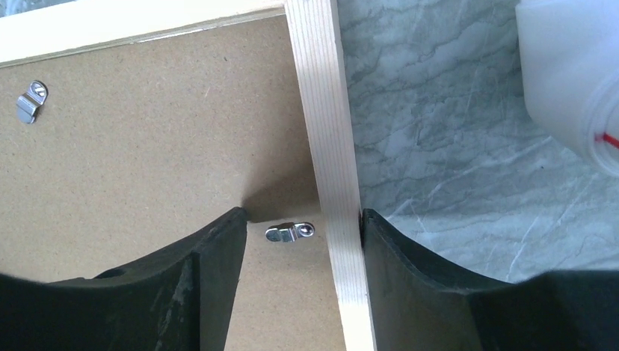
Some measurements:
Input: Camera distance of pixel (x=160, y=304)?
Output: ~6.7 cm
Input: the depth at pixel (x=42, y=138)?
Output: ~15.2 cm
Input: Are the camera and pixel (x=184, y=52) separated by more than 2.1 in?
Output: yep
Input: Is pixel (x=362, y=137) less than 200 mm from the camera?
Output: yep
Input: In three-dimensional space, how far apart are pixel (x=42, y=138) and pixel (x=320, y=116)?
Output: ~13.2 cm
